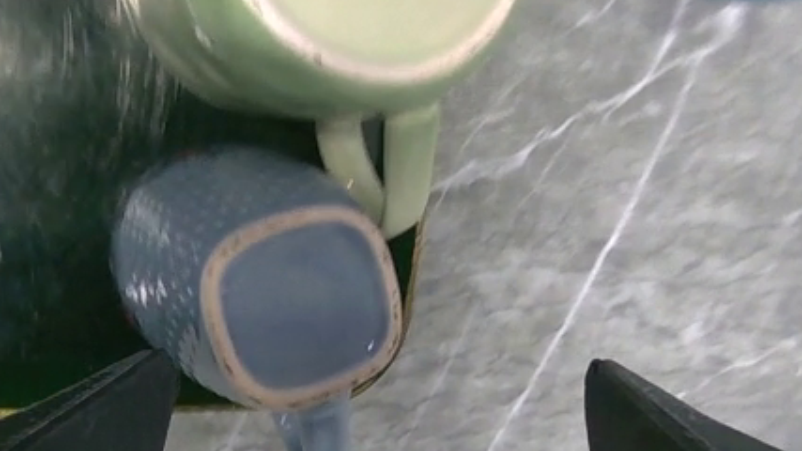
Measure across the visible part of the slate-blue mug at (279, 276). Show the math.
Physical span: about 5.4 cm
Edges: (193, 377), (349, 196)
Apparent span = sqrt((349 - 193)^2 + (377 - 196)^2) = 239 px
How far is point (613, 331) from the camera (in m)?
0.320
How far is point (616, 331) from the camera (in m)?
0.321
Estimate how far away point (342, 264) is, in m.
0.159
